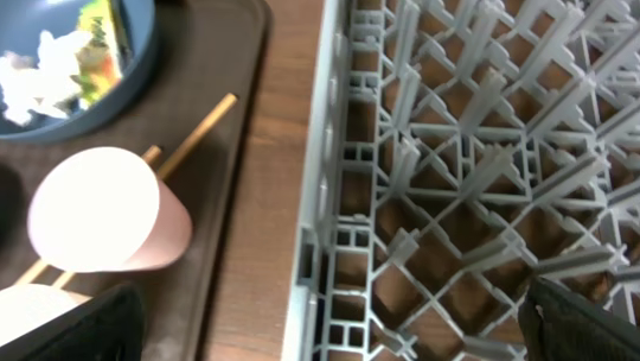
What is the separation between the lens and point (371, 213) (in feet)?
0.94

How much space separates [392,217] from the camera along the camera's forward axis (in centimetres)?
29.4

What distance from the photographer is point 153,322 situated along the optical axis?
0.938 feet

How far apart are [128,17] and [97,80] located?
0.08 metres

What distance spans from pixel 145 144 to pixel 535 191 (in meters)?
0.32

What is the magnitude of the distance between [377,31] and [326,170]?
0.17m

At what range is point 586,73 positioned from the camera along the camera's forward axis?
0.31 m

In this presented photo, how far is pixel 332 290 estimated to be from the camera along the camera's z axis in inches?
10.69

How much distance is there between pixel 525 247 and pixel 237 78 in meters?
0.28

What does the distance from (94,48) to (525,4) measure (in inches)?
14.81

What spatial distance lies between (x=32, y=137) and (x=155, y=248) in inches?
5.74

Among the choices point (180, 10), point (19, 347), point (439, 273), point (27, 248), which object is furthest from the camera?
point (180, 10)

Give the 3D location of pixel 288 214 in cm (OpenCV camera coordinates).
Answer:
(-2.5, 2.7, 30.8)

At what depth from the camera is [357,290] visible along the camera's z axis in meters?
0.27

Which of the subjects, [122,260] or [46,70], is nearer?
[122,260]

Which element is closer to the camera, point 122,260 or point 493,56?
point 122,260

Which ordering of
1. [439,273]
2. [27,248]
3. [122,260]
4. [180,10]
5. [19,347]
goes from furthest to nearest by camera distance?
[180,10] > [27,248] > [439,273] > [122,260] > [19,347]

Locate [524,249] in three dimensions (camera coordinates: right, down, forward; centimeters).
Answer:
(14.5, 4.9, 27.0)

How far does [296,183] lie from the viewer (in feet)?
1.04

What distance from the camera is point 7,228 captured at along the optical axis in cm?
32.1

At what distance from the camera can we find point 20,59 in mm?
334

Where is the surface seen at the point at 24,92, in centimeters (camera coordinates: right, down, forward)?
(-24.8, -7.4, 32.2)

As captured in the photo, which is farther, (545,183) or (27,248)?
(27,248)
